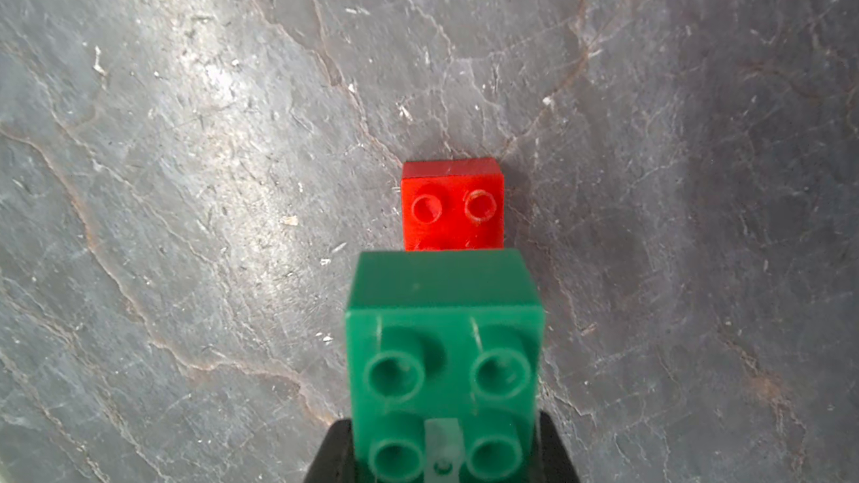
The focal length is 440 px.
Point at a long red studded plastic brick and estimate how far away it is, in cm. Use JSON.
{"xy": [452, 192], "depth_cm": 13.6}
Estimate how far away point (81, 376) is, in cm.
17.7
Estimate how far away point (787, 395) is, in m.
0.183
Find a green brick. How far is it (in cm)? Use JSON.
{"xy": [444, 312], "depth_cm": 6.8}
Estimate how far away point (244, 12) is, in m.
0.134
